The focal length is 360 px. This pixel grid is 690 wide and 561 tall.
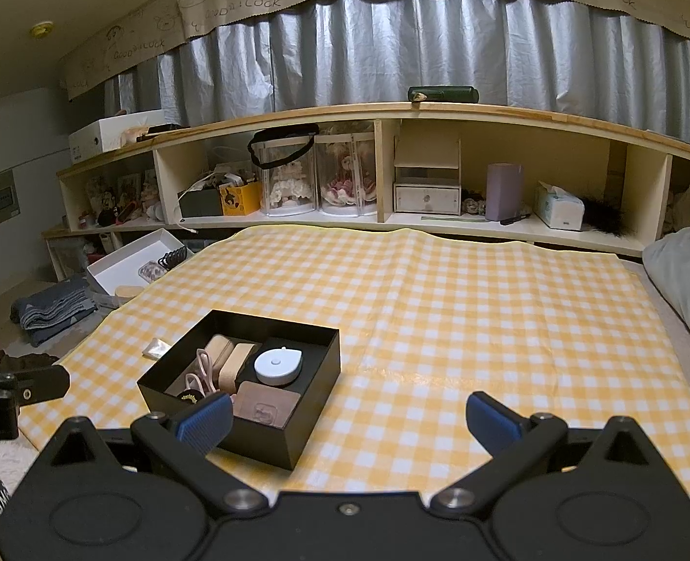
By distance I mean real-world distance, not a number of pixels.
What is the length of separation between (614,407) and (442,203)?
0.652 m

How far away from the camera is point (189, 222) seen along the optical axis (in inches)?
42.09

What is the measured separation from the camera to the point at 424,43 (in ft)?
2.938

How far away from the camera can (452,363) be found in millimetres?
476

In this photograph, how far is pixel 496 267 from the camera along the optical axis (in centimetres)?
67.8

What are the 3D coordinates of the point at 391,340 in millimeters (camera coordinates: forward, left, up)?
(531, -69, -89)

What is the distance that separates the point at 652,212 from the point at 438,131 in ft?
1.946

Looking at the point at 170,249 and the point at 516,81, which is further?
the point at 170,249

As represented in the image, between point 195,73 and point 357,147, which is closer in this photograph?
point 357,147

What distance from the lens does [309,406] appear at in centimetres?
37.2

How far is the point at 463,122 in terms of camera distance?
0.896 m

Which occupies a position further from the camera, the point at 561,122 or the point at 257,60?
the point at 257,60

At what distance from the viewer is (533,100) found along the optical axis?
33.91 inches

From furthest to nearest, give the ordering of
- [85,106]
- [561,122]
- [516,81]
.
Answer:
1. [85,106]
2. [516,81]
3. [561,122]

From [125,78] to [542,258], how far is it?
174.5 centimetres

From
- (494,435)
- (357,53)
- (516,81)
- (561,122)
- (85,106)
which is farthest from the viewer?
(85,106)

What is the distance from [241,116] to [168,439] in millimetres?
1281

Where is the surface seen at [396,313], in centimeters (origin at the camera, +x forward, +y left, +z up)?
(58.4, -8.3, -5.3)

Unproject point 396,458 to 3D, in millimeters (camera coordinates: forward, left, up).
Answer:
(349, -54, -188)

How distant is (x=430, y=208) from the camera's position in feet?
2.966

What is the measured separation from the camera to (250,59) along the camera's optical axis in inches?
42.56

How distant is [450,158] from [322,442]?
2.425ft

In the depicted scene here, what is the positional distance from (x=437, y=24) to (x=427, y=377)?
3.243ft
